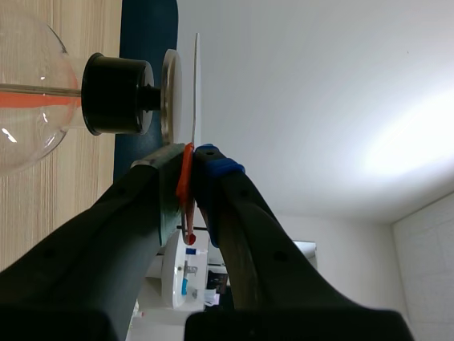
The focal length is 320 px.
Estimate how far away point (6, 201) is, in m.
0.274
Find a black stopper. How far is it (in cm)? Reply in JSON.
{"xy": [121, 98], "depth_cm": 13.6}
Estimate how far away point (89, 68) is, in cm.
13.4
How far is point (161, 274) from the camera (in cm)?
221.6
